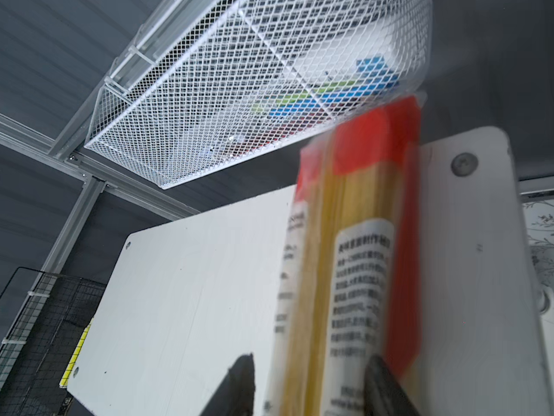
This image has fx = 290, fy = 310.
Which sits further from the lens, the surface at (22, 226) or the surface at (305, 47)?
The surface at (22, 226) is deeper.
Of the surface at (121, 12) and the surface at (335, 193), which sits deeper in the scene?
Probably the surface at (121, 12).
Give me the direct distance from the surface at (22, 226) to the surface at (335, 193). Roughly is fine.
I get 0.80 m.
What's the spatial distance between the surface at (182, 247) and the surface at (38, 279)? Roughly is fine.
About 0.56 m apart.
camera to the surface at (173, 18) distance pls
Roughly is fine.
It's 0.31 m away.
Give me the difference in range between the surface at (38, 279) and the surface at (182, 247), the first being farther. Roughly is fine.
Estimated 0.36 m.
